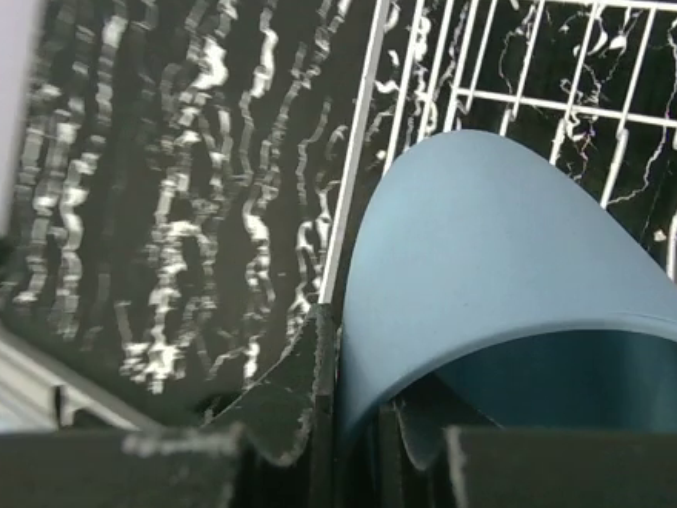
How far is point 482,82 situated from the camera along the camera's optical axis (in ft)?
1.28

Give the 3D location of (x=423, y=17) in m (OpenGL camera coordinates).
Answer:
(0.059, 0.162, -0.409)

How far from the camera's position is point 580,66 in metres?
0.36

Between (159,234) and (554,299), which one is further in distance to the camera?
(159,234)

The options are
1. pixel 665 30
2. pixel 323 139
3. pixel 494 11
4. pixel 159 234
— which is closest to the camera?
pixel 665 30

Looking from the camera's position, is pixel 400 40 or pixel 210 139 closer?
pixel 400 40

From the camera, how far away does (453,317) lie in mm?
89

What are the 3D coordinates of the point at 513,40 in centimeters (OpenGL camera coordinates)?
(11.2, 13.7, -38.0)

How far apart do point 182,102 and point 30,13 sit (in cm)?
23.2

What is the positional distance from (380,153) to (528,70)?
11.4 cm

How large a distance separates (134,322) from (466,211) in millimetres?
495

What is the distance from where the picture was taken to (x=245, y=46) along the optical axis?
1.588 feet

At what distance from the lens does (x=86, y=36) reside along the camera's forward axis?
22.59 inches

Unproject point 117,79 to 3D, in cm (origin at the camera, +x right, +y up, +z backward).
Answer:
(-20.1, 16.0, -55.5)

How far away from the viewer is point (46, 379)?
24.33 inches

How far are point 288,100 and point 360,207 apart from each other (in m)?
0.10

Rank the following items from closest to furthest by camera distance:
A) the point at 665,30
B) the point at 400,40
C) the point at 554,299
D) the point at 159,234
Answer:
1. the point at 554,299
2. the point at 665,30
3. the point at 400,40
4. the point at 159,234

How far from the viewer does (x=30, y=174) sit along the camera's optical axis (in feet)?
2.04

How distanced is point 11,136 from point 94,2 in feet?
0.57

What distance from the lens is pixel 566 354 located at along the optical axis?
0.15 meters

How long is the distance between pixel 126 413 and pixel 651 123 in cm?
49.5

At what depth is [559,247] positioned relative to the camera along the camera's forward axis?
0.10 metres

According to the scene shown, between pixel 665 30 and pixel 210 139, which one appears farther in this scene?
pixel 210 139
